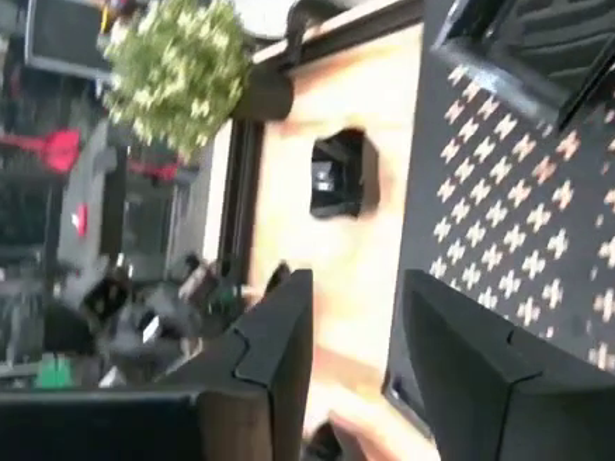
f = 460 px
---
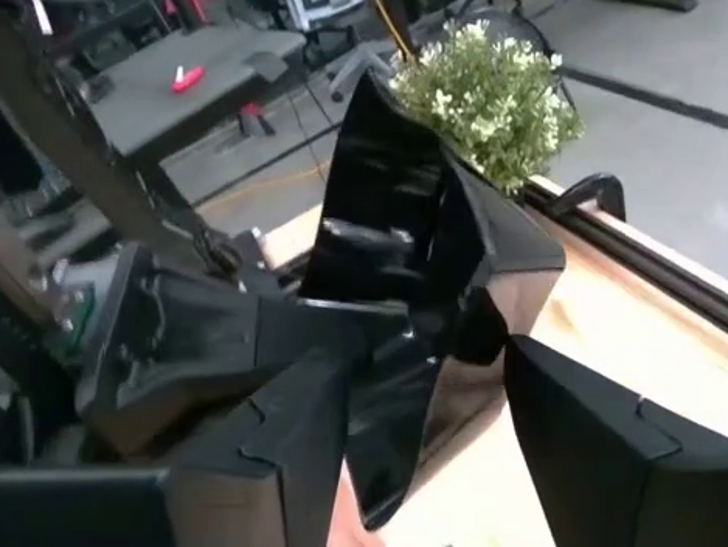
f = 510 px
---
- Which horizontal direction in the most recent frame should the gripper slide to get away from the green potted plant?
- Left
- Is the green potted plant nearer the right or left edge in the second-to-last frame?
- Left
